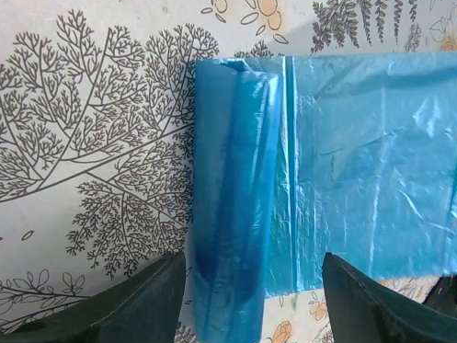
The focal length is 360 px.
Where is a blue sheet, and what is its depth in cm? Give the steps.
Location: (417, 164)
Edge pixels: (374, 54), (381, 278)
Size in pixels = √((381 − 374)² + (278 − 54)²) = 224 px
Real size ≈ 10.5 cm
Distance from the camera = focal length × real size ÷ size in pixels = 360 × 10.5 ÷ 224 = 16.9 cm
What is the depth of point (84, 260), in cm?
12.5
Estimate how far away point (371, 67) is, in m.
0.148
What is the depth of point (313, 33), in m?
0.172
